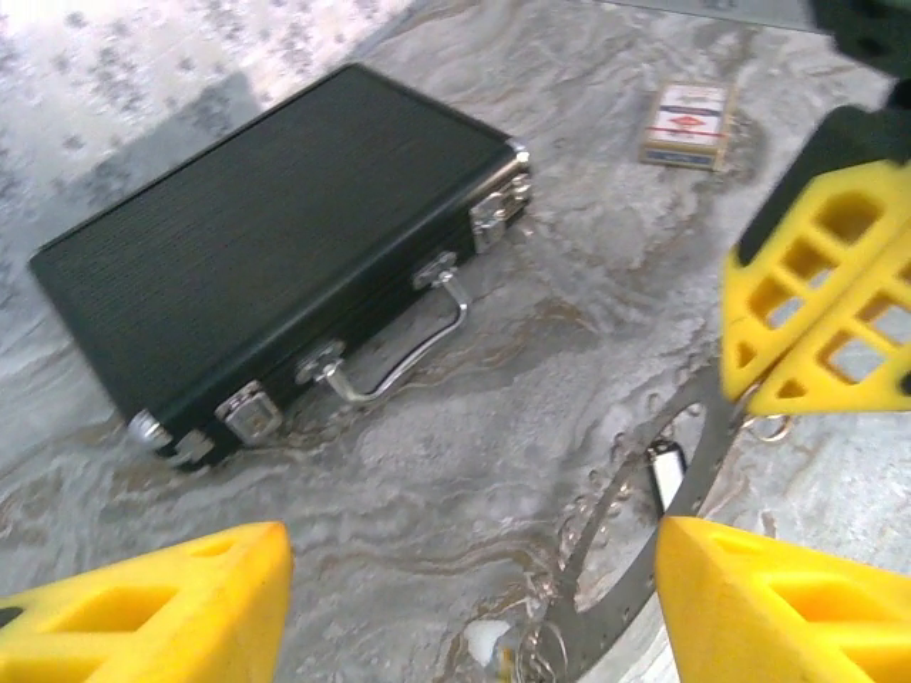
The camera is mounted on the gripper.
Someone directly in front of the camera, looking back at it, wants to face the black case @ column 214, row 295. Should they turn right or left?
Right.
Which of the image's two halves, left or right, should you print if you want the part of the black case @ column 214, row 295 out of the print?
Right.
